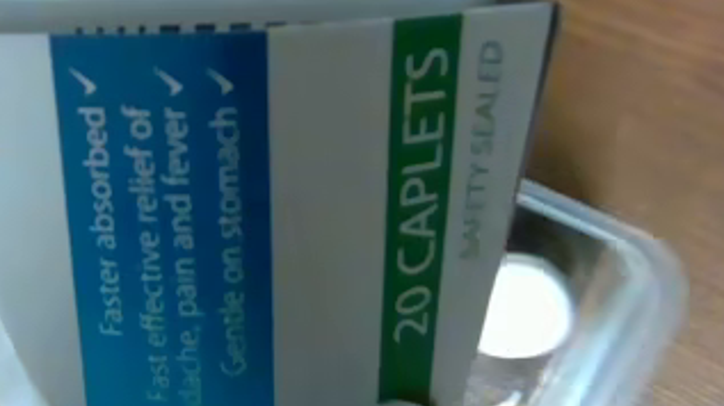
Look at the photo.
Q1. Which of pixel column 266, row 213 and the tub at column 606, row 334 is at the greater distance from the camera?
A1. The tub at column 606, row 334

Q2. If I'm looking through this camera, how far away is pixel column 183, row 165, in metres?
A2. Approx. 0.050 m

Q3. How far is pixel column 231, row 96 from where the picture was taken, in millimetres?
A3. Approx. 49 mm

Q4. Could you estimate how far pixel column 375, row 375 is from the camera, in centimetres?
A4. Approx. 6.1 cm

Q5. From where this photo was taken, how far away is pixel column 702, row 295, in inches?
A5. Approx. 13.2 in

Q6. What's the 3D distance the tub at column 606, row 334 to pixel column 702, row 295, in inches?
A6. Approx. 1.6 in

